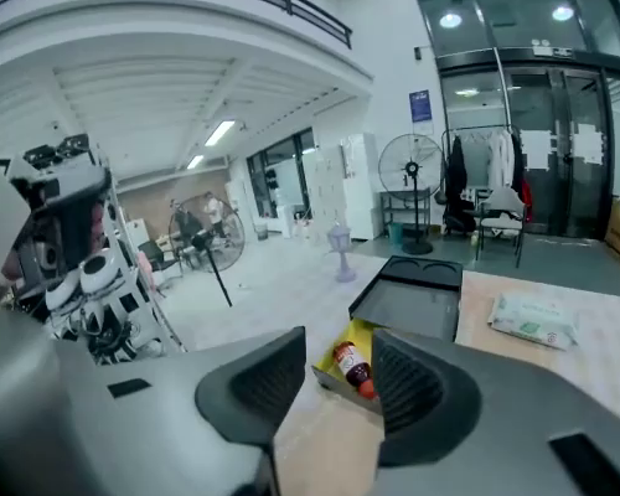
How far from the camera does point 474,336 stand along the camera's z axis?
28.4cm

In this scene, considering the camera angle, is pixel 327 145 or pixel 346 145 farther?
pixel 327 145

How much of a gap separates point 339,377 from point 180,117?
13.475 ft

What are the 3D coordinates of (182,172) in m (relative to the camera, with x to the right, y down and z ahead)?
(-3.963, -2.225, 5.072)

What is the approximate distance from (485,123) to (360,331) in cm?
354.0

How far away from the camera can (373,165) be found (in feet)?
9.466

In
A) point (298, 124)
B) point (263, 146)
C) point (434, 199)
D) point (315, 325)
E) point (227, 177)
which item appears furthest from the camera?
point (227, 177)

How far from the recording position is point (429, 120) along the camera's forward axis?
2.106 m

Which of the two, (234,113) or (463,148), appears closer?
(463,148)

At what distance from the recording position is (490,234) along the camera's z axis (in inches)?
80.09

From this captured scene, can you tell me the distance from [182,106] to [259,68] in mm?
1417

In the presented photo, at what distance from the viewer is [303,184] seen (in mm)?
4737

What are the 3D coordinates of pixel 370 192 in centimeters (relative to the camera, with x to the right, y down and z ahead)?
(95.2, -88.4, 280.7)

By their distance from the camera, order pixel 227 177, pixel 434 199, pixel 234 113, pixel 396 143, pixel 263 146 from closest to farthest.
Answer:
pixel 396 143
pixel 434 199
pixel 234 113
pixel 263 146
pixel 227 177

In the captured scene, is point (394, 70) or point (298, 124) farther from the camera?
point (298, 124)

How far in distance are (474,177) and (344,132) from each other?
8.127 feet

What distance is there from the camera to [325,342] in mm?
412

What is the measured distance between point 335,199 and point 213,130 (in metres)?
2.587

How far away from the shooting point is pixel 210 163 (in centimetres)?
540.1

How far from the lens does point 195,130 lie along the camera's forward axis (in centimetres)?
309.4

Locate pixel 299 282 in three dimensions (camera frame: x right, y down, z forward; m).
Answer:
(-0.040, 0.127, 0.700)

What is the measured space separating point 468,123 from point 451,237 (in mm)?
1883

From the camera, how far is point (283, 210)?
500.6 centimetres
